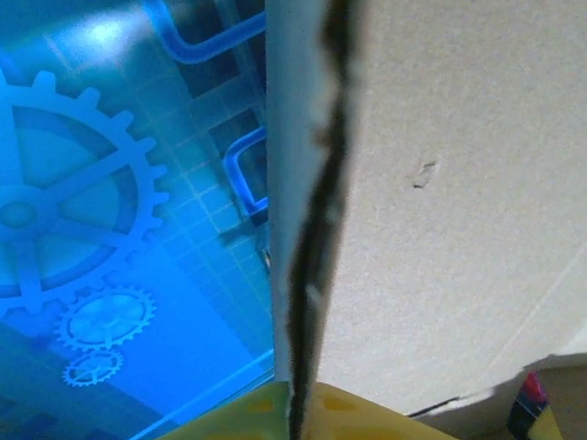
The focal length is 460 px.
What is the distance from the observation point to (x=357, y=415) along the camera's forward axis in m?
0.076

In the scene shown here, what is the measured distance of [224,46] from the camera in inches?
16.69

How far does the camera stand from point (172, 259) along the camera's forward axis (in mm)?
571

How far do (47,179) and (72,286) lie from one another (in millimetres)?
151

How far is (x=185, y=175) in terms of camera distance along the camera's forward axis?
498 millimetres

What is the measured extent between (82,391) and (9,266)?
27.9 centimetres

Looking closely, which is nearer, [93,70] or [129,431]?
[93,70]

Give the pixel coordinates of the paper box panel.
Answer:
(481, 185)

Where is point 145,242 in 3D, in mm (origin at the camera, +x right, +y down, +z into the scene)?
(-172, 27, 532)

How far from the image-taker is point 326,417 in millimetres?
74

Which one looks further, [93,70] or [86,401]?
[86,401]

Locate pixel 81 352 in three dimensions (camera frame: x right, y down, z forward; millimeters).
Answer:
(-280, 175, 599)

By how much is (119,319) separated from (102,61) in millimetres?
344

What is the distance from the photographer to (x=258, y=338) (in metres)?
0.802

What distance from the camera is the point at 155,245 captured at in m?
0.543

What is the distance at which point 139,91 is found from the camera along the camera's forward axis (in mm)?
412

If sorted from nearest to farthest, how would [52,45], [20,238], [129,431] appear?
1. [52,45]
2. [20,238]
3. [129,431]

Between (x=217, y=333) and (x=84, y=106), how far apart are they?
43.9 centimetres
